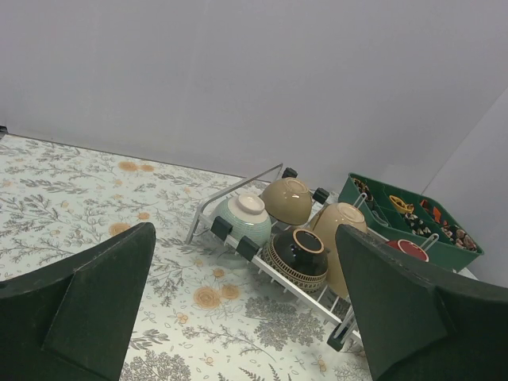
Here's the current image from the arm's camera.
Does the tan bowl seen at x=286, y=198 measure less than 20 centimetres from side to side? Yep.
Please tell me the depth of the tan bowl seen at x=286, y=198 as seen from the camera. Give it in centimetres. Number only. 61.3
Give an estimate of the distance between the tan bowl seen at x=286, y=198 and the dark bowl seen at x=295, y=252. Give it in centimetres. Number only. 16.7
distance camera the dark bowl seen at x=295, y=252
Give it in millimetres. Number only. 465
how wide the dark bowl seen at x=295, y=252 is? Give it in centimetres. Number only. 9.9
